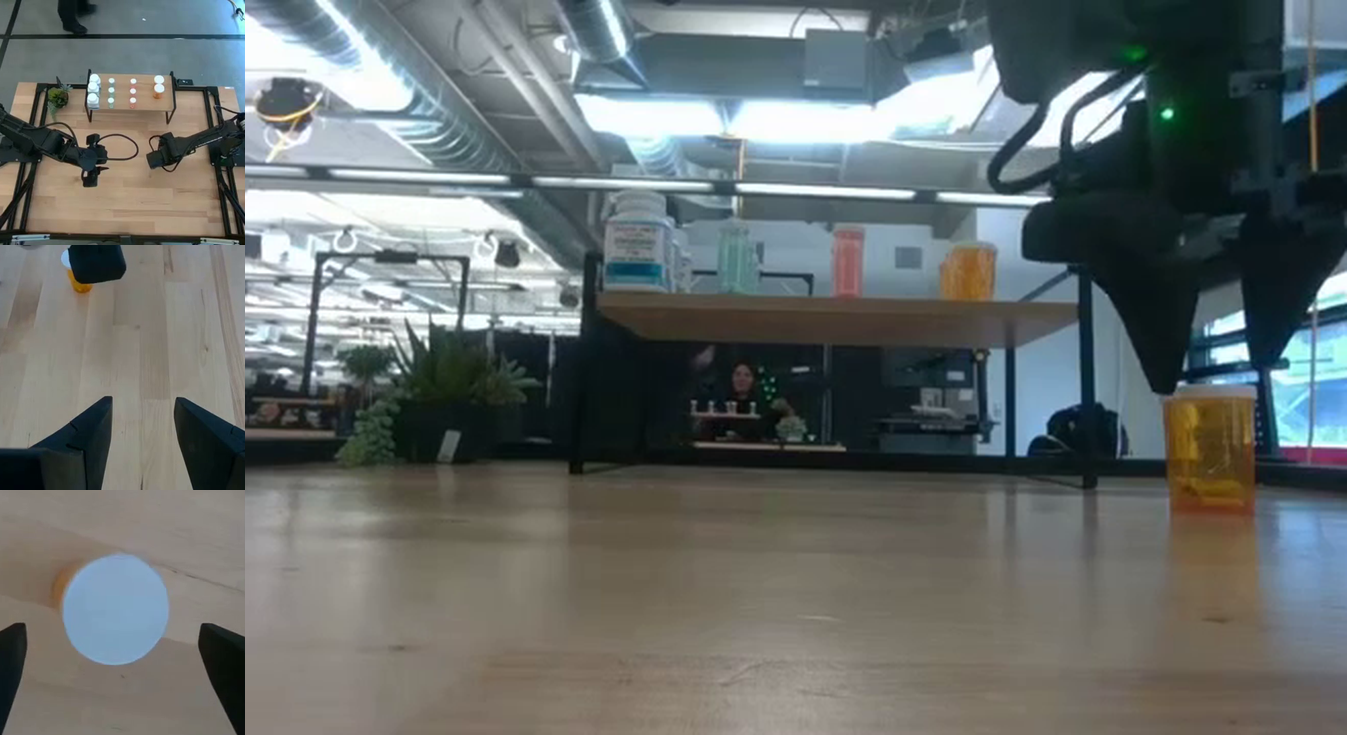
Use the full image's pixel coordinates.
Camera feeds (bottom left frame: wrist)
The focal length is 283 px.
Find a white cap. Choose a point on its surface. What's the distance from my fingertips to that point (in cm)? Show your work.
Where the fingertips would meet: pixel (117, 631), depth ≈ 10.9 cm
White cap: pixel (116, 609), depth ≈ 11.3 cm
Forward = object depth − fingertip depth = 11.3 − 10.9 = 0.4 cm
Right of the fingertips ≈ 0.0 cm
Down from the fingertips ≈ -0.8 cm
Total distance = √(forward² + right² + down²) = √(0.4² + 0.0² + (-0.8)²) = 0.9 cm
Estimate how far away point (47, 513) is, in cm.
16.7
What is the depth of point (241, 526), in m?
0.198
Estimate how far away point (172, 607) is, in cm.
19.3
